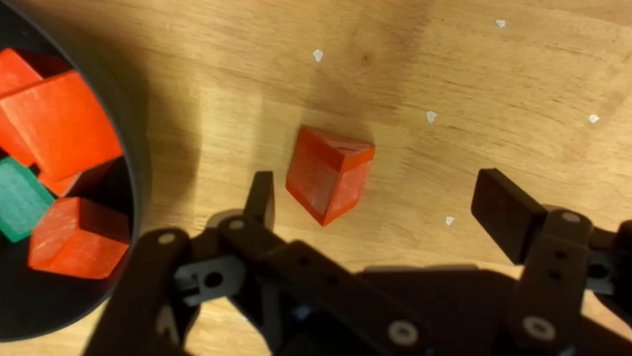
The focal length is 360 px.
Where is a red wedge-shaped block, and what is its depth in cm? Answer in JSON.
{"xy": [329, 175], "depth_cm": 18.8}
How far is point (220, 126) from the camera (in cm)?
21.6
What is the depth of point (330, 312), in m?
0.076
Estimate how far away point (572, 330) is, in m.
0.069
